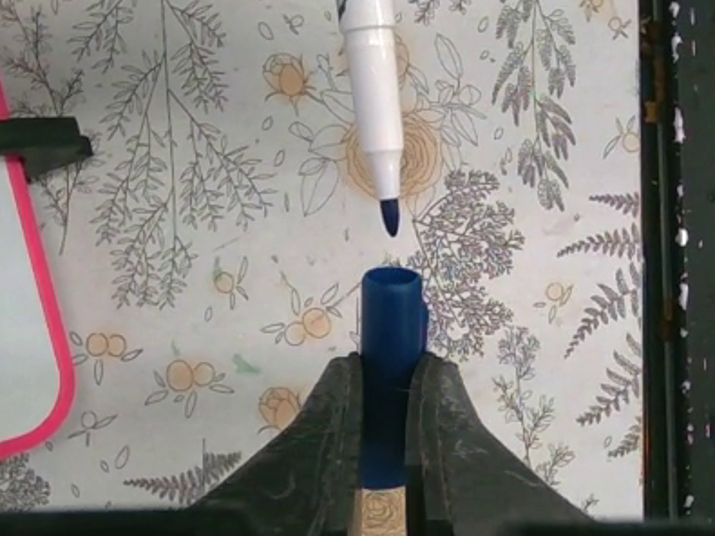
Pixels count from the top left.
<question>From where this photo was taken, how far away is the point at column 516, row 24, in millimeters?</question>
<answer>Roughly 334 mm.</answer>
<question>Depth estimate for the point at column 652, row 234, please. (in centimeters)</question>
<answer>The camera is 32.9 cm from the point at column 652, row 234.</answer>
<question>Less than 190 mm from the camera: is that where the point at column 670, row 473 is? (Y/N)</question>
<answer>N</answer>
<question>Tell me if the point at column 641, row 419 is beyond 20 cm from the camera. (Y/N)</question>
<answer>Y</answer>
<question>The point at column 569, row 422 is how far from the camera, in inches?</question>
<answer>It's about 12.8 in away.</answer>
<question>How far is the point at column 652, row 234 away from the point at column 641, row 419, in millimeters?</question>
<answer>80 mm</answer>
